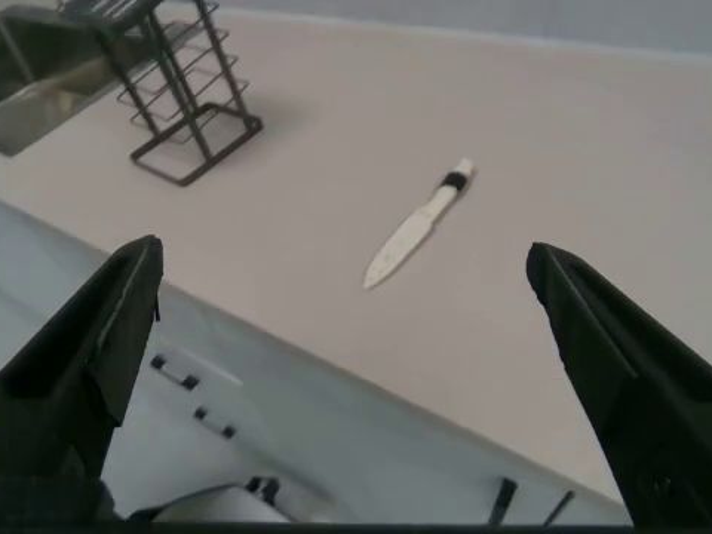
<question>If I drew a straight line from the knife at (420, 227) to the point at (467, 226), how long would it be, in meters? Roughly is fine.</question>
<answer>0.05</answer>
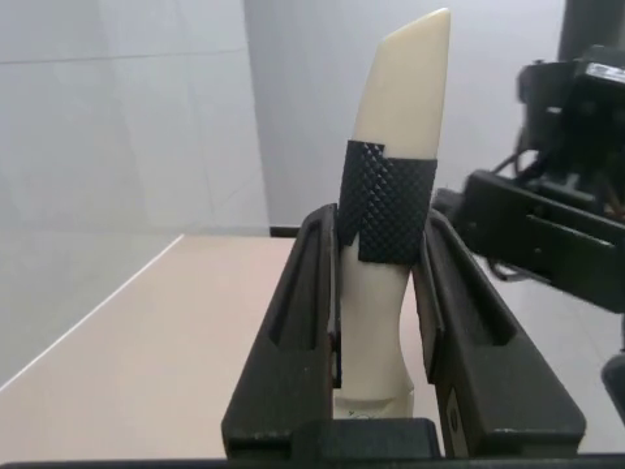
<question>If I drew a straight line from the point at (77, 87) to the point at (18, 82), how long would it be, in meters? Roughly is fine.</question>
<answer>0.10</answer>
